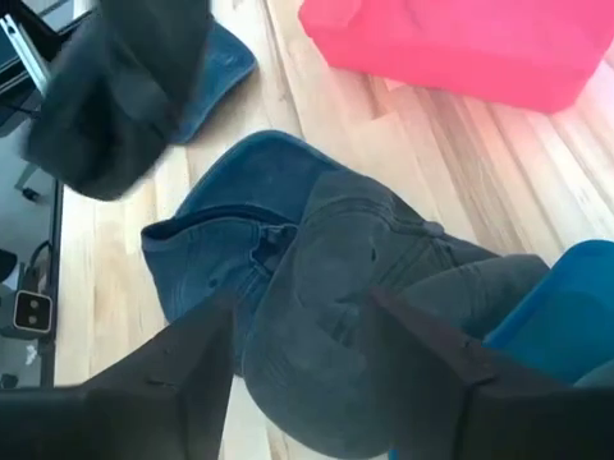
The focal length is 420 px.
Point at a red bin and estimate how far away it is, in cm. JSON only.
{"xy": [509, 51], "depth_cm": 31.0}
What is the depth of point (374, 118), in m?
0.407
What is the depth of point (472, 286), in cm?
26.3
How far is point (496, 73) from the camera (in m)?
0.331
